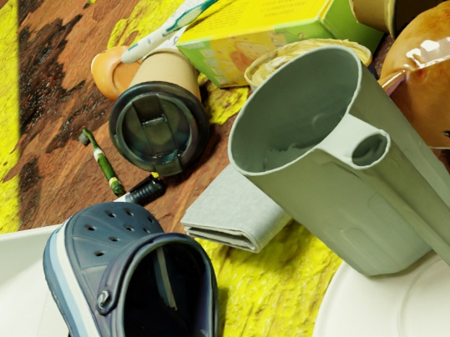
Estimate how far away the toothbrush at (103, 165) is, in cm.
85.0
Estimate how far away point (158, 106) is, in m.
0.702
